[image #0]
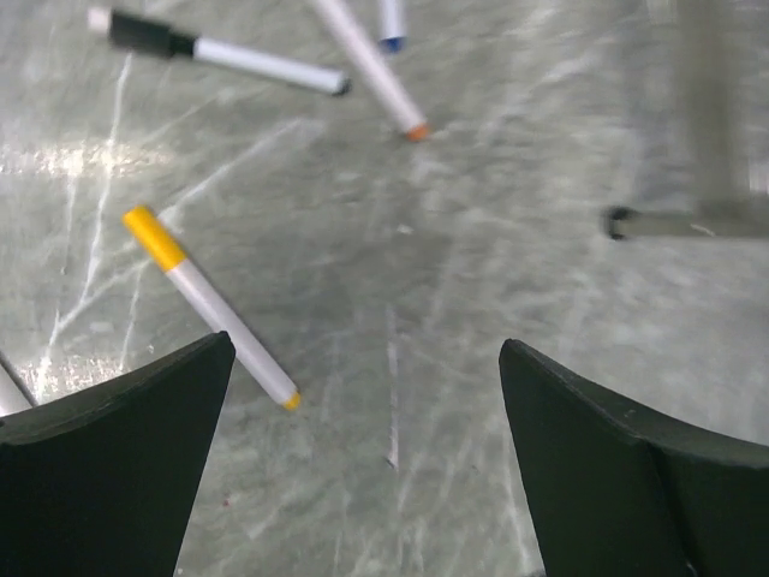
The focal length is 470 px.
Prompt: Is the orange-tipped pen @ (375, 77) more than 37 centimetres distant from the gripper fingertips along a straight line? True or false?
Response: False.

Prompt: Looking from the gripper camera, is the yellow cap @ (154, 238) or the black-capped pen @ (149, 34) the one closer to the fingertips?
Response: The yellow cap.

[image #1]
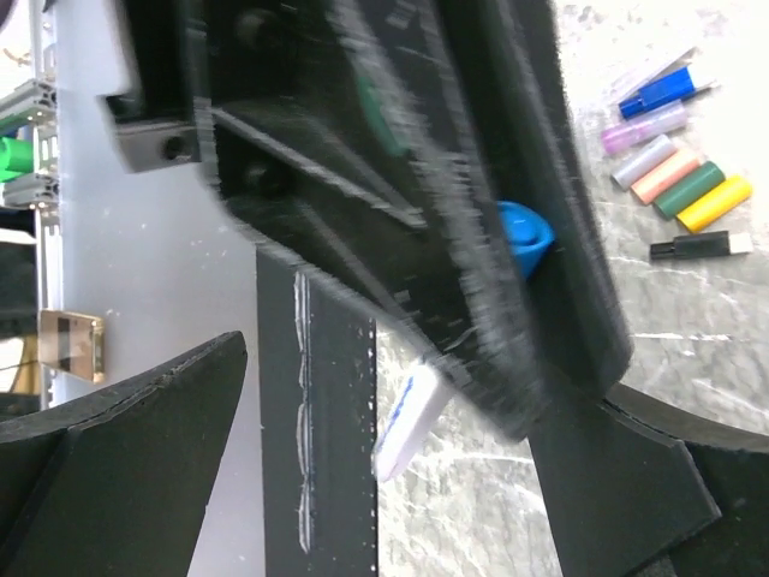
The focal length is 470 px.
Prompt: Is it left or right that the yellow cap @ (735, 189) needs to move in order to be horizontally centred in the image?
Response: Left.

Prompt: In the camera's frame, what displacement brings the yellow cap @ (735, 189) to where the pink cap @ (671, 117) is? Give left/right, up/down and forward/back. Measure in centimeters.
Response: Left: 2 centimetres / up: 4 centimetres / forward: 2 centimetres.

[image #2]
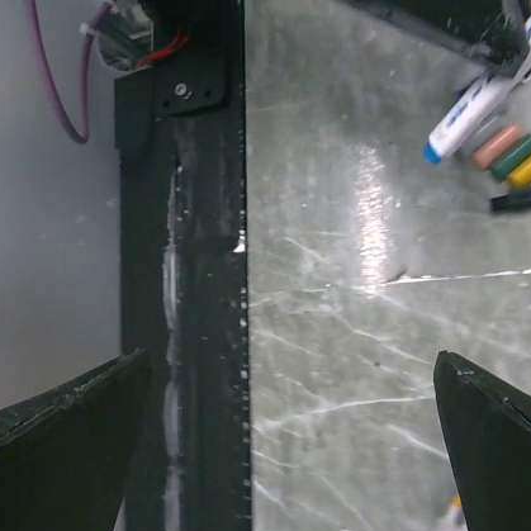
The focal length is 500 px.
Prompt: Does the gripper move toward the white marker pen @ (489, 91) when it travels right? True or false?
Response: True.

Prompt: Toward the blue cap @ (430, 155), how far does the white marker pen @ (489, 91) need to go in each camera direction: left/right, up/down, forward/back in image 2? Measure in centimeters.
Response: Left: 2 centimetres / down: 2 centimetres / forward: 2 centimetres.

